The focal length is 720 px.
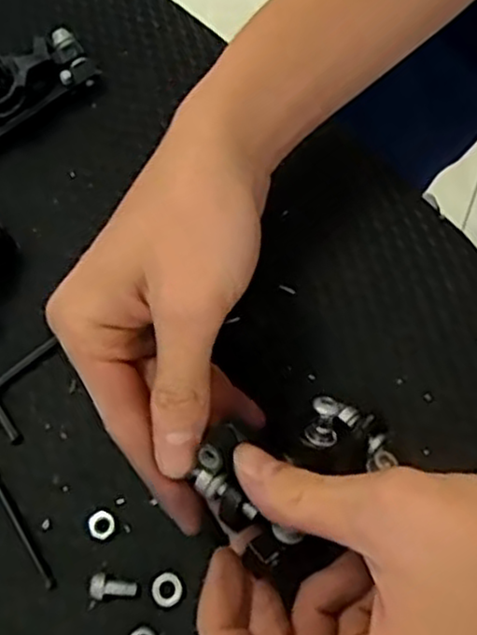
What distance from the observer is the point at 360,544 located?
0.222 metres

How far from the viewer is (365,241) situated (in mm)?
341

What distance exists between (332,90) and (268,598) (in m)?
0.185

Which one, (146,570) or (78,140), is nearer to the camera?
(146,570)

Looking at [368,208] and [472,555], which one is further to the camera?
[368,208]

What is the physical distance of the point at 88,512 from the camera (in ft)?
1.009

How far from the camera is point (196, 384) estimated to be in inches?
9.81

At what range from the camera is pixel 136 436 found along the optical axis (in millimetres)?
257

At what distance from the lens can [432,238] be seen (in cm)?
34.2

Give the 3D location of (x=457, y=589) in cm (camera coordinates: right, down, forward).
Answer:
(5.7, 7.0, 19.8)

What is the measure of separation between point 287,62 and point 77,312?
11.9 cm

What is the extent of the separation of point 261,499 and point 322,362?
94 mm

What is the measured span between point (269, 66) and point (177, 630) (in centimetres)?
21.7

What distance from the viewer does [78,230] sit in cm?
35.2

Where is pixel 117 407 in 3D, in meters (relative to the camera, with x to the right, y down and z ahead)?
(-0.042, 0.031, 0.255)

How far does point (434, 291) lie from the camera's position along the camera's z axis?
33.5 cm

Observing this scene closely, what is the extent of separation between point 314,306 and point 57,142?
0.511 ft

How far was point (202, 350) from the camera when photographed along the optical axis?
0.794 ft

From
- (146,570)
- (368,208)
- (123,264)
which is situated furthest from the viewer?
(368,208)

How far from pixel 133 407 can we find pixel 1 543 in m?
0.099

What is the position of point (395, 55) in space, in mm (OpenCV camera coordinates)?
(66, -111, 293)

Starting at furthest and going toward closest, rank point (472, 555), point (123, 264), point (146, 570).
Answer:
point (146, 570) → point (123, 264) → point (472, 555)

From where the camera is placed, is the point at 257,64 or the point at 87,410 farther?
the point at 87,410
